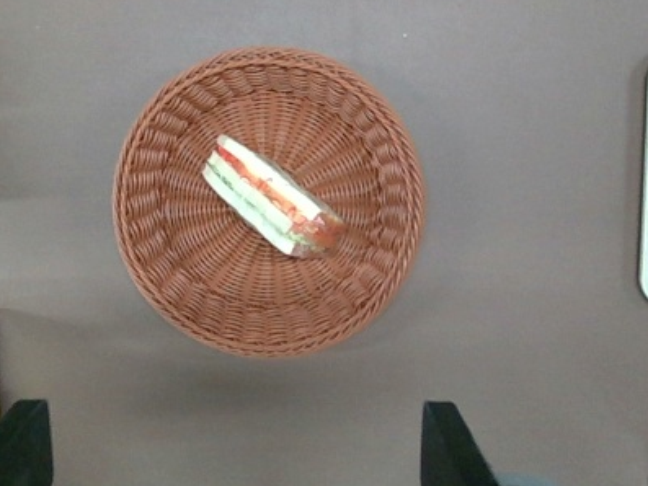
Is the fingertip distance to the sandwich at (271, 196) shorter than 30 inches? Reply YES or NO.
YES.
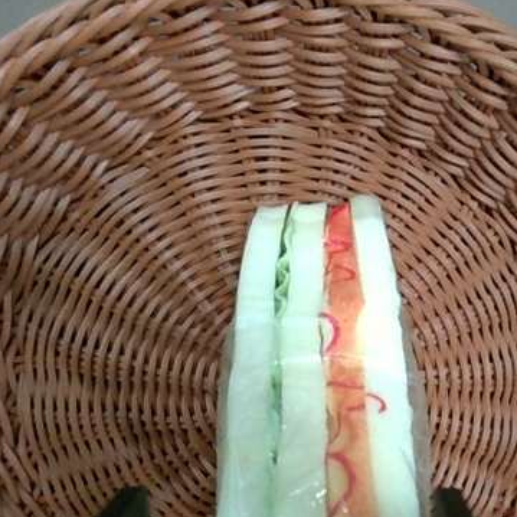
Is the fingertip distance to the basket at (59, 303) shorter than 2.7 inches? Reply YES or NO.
NO.
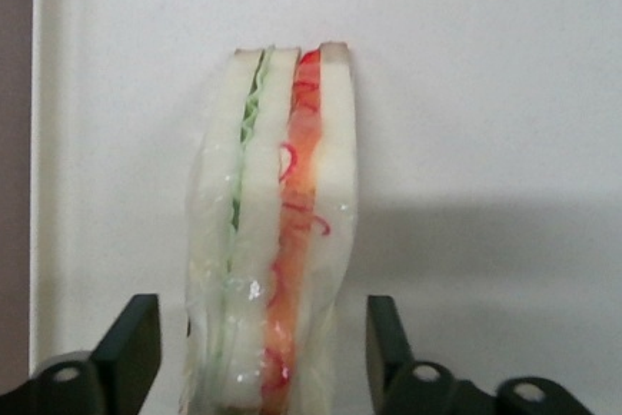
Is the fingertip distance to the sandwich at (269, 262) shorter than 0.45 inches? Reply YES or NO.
NO.
